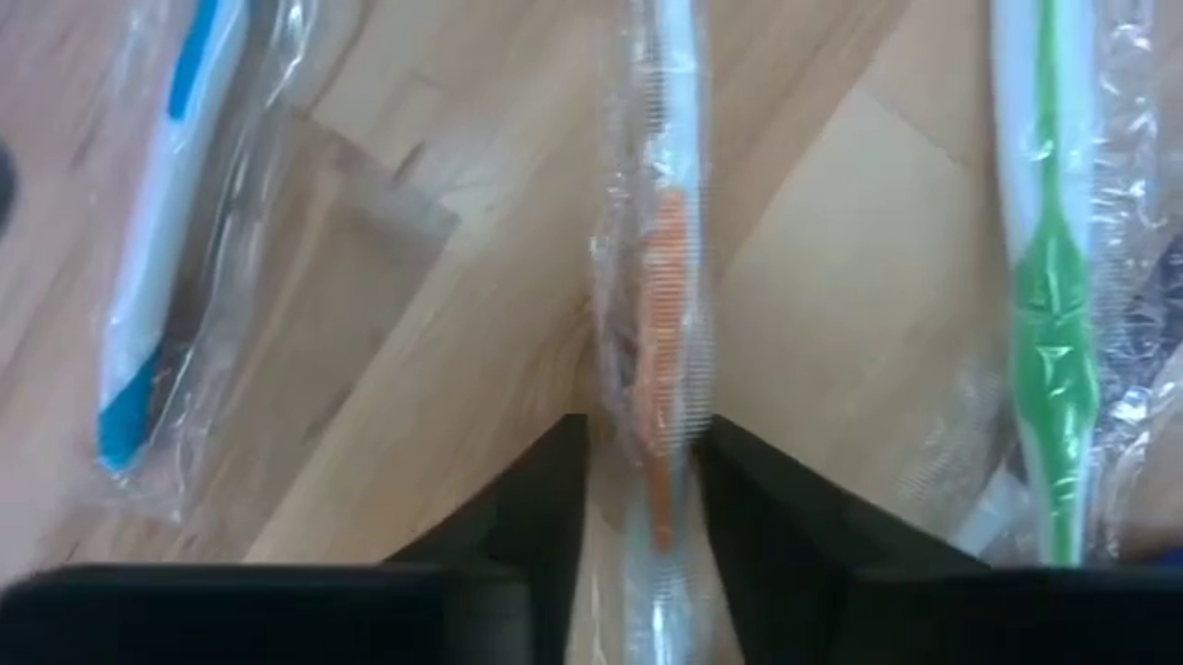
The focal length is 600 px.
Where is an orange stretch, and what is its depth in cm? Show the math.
Location: (668, 242)
Edges: (656, 547), (664, 191)
Apparent size = sqrt((664 - 656)^2 + (547 - 191)^2) = 356 px
True size ≈ 5.5 cm
Depth = focal length * true size / apparent size = 600 * 5.5 / 356 = 9.3 cm
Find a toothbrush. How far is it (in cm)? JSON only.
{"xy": [215, 43], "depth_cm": 8.6}
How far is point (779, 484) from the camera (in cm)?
7.7
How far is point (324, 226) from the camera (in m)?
0.089
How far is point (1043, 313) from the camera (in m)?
0.088
